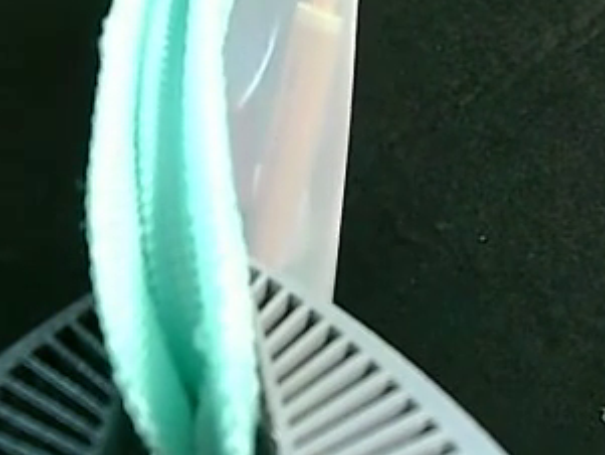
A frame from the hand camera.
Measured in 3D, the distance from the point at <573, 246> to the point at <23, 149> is 18cm.
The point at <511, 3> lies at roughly 33cm from the camera.
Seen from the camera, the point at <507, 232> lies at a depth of 30cm.
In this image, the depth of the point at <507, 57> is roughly 32cm.
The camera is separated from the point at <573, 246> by 30cm.
